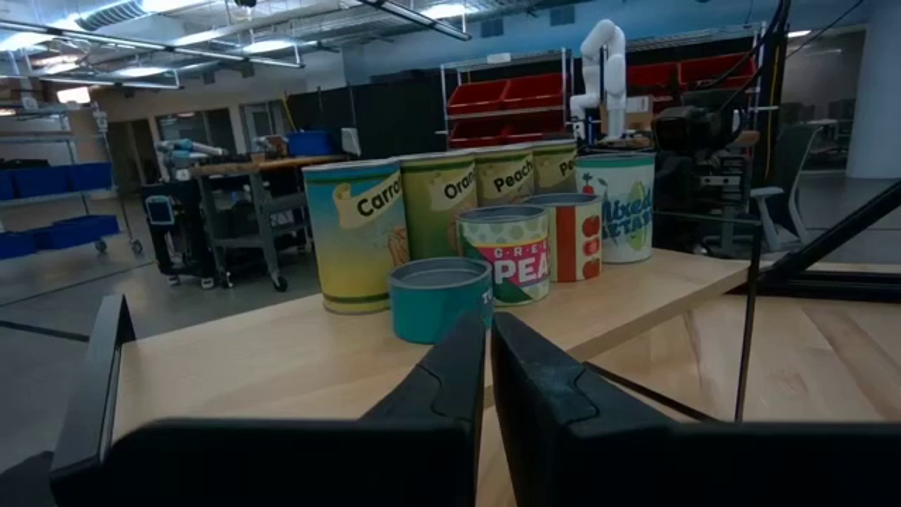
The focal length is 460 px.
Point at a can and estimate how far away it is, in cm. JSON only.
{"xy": [355, 195], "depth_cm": 28.8}
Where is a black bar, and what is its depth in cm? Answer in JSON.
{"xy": [827, 238], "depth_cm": 62.5}
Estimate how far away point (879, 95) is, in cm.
393.5
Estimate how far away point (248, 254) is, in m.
3.90
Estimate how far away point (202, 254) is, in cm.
363.7
